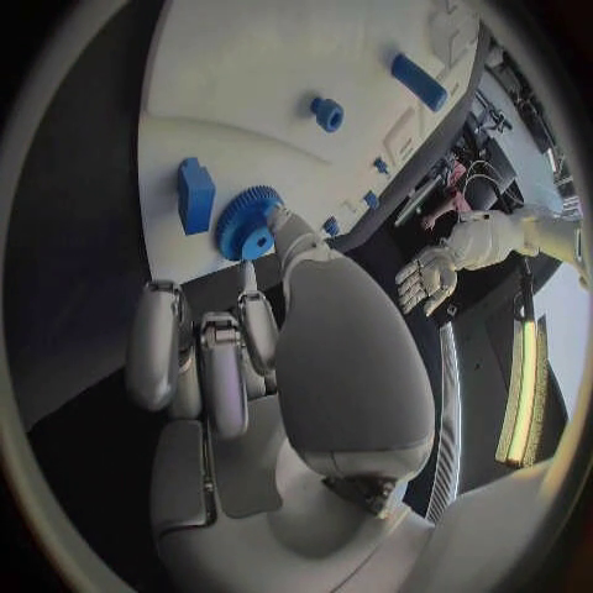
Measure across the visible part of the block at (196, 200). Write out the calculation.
True size ≈ 3.1 cm
Opposite edges: (196, 158), (196, 234)
Size in pixels = 234 - 158 = 76 px
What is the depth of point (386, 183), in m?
0.28
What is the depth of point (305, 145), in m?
0.10
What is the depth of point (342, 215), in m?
0.27
